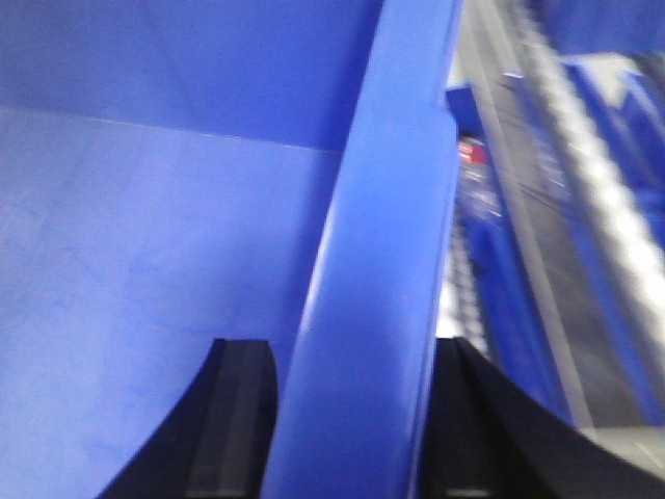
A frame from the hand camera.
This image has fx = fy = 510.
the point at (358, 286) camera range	9.7 cm
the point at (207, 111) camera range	28.3 cm
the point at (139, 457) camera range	7.6 cm
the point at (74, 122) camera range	32.0 cm
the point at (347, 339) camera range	9.3 cm
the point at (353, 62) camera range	23.8 cm
